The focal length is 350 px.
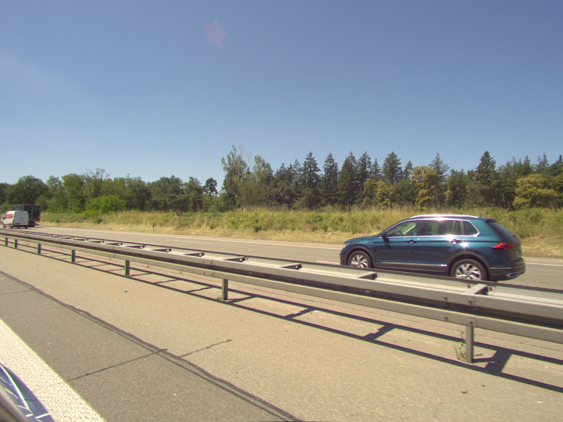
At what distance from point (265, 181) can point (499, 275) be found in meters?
63.0

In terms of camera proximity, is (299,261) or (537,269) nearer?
(537,269)

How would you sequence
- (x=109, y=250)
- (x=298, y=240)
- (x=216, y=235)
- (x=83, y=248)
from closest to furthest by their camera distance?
(x=109, y=250)
(x=83, y=248)
(x=298, y=240)
(x=216, y=235)

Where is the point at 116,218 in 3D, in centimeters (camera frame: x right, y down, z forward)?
(-2887, 134, 6234)

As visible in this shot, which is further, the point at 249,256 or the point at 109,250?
the point at 249,256

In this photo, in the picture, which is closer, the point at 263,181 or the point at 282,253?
the point at 282,253

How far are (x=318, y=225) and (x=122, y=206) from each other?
53419mm

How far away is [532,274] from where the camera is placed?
259 inches

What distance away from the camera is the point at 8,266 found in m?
10.7

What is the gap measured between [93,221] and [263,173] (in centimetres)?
3236

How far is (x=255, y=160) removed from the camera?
235 feet

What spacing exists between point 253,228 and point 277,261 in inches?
893

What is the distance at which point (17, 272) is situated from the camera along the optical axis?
9.51 m

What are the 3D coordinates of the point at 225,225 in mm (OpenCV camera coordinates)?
(-6258, 1634, 39496)

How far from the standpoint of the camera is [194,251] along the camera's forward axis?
55.6ft

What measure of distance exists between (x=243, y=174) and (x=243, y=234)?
40.3 meters

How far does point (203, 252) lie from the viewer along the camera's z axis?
16.6m

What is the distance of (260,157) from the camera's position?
74101 millimetres

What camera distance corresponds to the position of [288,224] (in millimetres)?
33457

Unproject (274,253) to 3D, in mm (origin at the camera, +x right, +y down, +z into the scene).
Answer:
(-341, 1985, 17006)

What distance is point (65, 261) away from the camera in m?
11.9

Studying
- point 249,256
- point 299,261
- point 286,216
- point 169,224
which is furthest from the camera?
point 169,224

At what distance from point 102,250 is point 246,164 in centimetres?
6344
